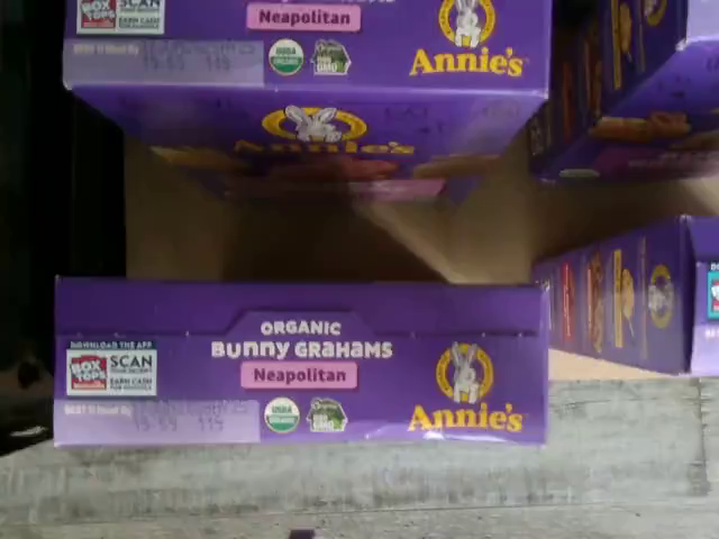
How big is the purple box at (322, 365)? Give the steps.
Physical size ≈ 13.5 cm
Edges: (56, 361), (547, 369)
Apparent size = √((547 − 56)² + (369 − 361)²) = 491 px
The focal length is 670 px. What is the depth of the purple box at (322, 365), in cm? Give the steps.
Depth = focal length × physical size / apparent size = 670 × 13.5 / 491 = 18.4 cm
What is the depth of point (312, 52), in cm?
18.9
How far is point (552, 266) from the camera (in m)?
0.340
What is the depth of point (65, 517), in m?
0.457
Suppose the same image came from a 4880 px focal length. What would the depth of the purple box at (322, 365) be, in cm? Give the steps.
Depth = focal length × physical size / apparent size = 4880 × 13.5 / 491 = 134.2 cm
